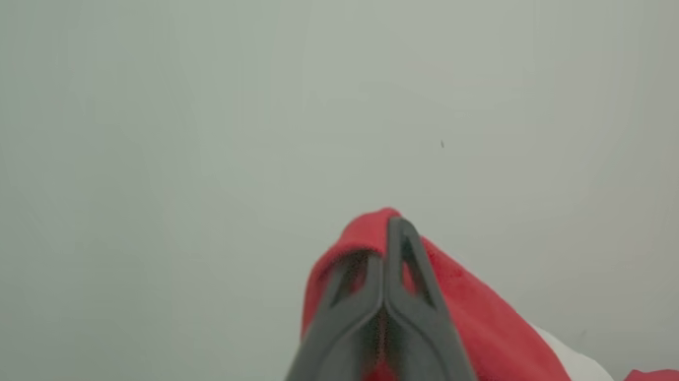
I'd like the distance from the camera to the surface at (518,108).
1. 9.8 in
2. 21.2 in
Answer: 2
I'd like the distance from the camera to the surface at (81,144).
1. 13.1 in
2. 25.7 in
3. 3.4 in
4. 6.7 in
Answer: 2
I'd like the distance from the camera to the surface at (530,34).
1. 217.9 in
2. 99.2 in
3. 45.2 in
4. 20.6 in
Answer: 4
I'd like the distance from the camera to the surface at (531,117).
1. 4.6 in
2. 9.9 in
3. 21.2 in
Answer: 3
